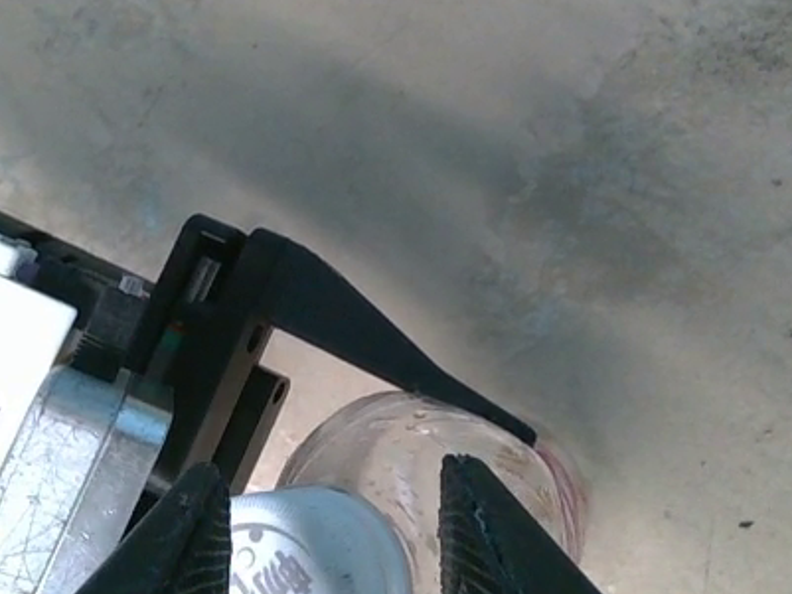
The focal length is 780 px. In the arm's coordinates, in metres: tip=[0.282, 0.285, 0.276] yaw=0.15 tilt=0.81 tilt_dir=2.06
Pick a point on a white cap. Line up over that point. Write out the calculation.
White cap: pixel (309, 577)
Spot straight below the gripper: (382, 492)
Error right in the image ~ -0.008 m
Error up in the image ~ -0.011 m
Image right, in the arm's axes = (cos(yaw), sin(yaw)) = (cos(0.15), sin(0.15)) = (0.989, 0.149)
Image up, in the arm's axes = (-sin(yaw), cos(yaw)) = (-0.149, 0.989)
Move = error right * image right + error up * image up = -0.008 * (0.989, 0.149) + (-0.011) * (-0.149, 0.989) = (-0.006, -0.012) m
New position = tip + move = (0.282, 0.285) + (-0.006, -0.012) = (0.276, 0.273) m
Length of the move = sqrt((-0.006)**2 + (-0.012)**2) = 0.013 m
Lined up already (within 0.02 m)? 0.013 < 0.02, so yes
